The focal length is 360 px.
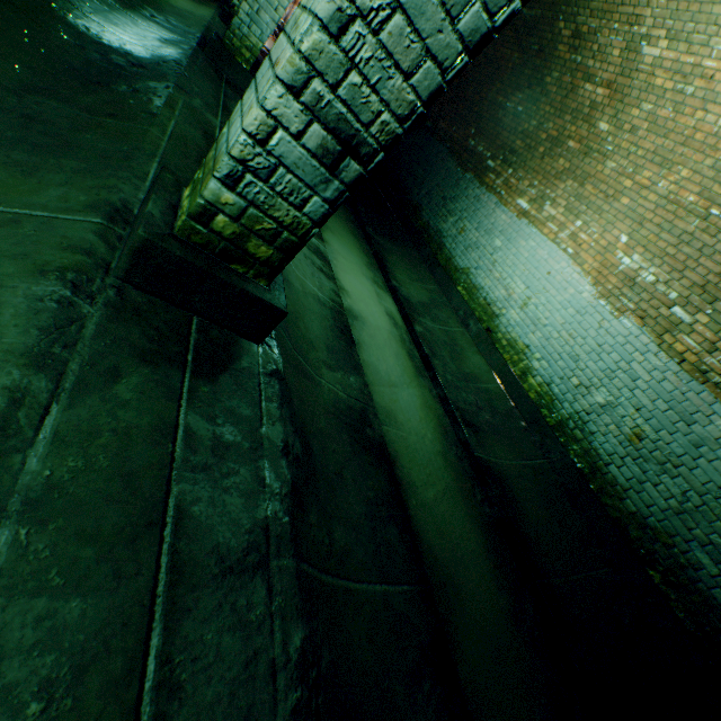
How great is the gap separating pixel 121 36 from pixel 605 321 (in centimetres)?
655

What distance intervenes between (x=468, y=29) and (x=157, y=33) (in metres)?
5.38

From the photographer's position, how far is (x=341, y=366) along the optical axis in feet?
9.56

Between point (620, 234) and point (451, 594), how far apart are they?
210 inches

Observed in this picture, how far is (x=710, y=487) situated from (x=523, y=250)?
13.7 ft

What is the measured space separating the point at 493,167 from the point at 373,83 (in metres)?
7.58

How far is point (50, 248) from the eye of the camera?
4.18 ft

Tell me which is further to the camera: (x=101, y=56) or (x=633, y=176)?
(x=633, y=176)

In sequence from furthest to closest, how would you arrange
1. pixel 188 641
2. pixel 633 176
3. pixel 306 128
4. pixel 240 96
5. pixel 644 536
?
1. pixel 633 176
2. pixel 240 96
3. pixel 644 536
4. pixel 306 128
5. pixel 188 641

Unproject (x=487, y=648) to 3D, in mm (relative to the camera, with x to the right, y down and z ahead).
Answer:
(814, 1850, 2316)

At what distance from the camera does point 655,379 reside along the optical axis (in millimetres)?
4293

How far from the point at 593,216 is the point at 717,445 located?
3572 mm

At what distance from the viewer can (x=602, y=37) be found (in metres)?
5.33

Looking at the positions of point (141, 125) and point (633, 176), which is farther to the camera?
point (633, 176)

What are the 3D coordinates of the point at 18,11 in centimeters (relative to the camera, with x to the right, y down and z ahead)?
(-253, -258, 267)

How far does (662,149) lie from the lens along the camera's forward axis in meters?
4.79

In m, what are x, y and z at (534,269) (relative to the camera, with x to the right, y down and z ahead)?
(2.88, -1.50, 5.97)

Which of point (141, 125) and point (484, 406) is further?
point (484, 406)

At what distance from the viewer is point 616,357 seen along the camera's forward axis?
183 inches

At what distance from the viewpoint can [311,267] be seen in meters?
3.73

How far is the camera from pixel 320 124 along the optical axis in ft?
3.94

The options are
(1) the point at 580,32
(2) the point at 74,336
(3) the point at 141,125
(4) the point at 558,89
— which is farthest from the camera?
(4) the point at 558,89

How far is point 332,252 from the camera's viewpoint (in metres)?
5.10
